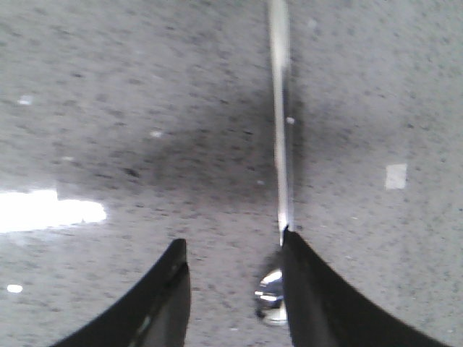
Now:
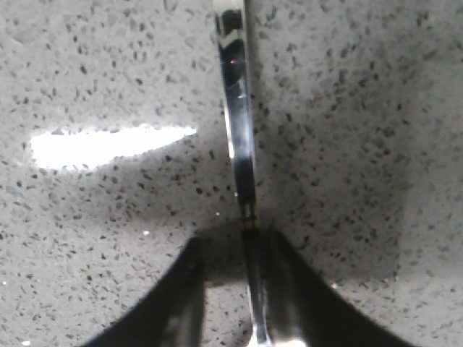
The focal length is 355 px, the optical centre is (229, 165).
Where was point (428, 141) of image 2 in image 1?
[367, 136]
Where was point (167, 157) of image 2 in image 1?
[234, 147]
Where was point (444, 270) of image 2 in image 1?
[380, 211]
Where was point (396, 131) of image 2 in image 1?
[353, 131]
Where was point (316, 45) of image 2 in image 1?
[315, 85]
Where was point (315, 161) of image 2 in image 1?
[314, 148]
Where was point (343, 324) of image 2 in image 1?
on the gripper
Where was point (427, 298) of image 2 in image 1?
[373, 229]
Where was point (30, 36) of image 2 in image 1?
[162, 72]
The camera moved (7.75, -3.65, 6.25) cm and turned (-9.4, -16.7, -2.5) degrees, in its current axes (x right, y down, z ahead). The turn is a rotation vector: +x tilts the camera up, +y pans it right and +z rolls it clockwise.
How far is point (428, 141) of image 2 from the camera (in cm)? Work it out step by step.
Match in image 1: (367, 136)
Lens distortion: small
Without the rotation = (367, 136) rotated by (9.4, 16.7, 2.5) degrees = (516, 74)
Shift in x = 516 − 428 = 88 px
Pixels from centre = 516 − 229 = 287 px
Depth = (focal length × move right − pixels from centre × move ahead) ÷ shift = (355 × 7.75 − 287 × 6.25) ÷ 88 = (2751.25 − 1793.75) ÷ 88 = 957.5 ÷ 88 = 10.9 cm
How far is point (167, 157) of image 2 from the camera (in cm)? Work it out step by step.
Match in image 1: (234, 147)
Lens distortion: small
Without the rotation = (234, 147) rotated by (9.4, 16.7, 2.5) degrees = (345, 87)
Shift in x = 345 − 167 = 178 px
Pixels from centre = 345 − 229 = 116 px
Depth = (focal length × move right − pixels from centre × move ahead) ÷ shift = (355 × 7.75 − 116 × 6.25) ÷ 178 = (2751.25 − 725) ÷ 178 = 2026.25 ÷ 178 = 11.4 cm
